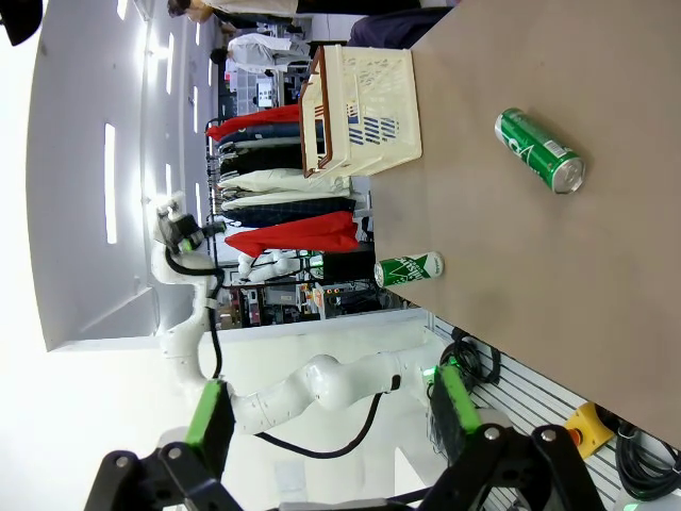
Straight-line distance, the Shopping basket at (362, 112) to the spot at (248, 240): 1.43 m.
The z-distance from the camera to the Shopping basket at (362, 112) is 0.75 m.
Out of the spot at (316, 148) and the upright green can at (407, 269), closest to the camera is the upright green can at (407, 269).
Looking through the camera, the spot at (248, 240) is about 2.05 m away.
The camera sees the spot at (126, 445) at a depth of 1.85 m.
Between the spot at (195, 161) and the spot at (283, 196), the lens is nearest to the spot at (283, 196).
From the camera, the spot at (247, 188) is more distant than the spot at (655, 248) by 1.69 m.
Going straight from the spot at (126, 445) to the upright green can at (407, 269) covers 2.09 m.
